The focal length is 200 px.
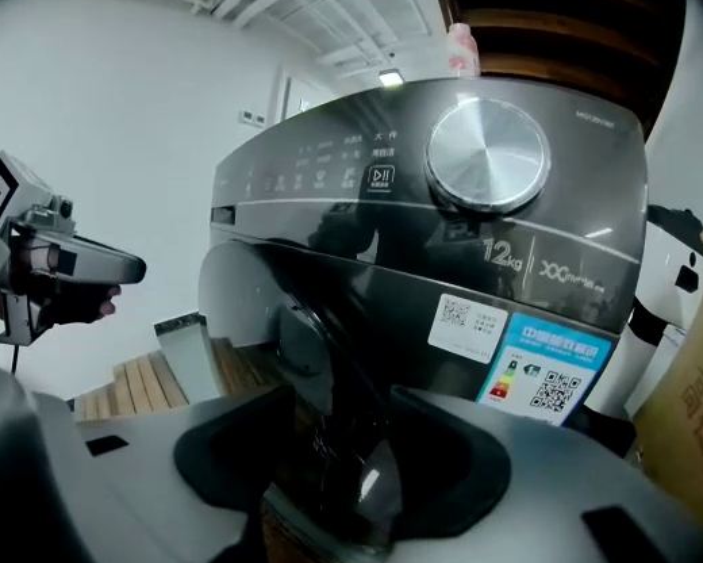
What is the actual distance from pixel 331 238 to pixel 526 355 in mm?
148

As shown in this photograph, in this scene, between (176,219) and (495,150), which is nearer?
(495,150)

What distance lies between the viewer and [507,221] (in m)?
0.088

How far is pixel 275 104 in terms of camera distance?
1.253m

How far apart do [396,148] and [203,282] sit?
335mm

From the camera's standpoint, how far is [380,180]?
0.124 metres

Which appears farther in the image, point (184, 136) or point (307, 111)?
point (184, 136)

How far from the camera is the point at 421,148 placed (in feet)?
0.350

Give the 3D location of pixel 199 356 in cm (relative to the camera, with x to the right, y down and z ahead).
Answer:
(-91.8, 45.4, 100.7)

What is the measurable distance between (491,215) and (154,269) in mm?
1497

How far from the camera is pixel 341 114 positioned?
0.439ft

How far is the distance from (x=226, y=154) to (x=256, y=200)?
1384 millimetres

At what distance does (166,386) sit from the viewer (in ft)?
2.459

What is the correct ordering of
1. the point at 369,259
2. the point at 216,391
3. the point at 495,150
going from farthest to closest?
the point at 216,391, the point at 369,259, the point at 495,150

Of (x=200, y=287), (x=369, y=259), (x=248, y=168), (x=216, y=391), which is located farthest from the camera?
(x=216, y=391)

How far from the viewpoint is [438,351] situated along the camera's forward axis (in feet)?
0.385

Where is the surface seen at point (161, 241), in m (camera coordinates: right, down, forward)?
(-1.126, -0.246, 0.925)

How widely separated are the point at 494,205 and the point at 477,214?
0.035 feet

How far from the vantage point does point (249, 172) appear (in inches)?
8.82

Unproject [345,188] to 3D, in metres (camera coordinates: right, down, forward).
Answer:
(-0.004, -0.067, 0.140)

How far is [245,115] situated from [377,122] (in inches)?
64.83

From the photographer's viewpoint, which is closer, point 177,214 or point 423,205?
point 423,205

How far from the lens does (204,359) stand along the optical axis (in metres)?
0.998
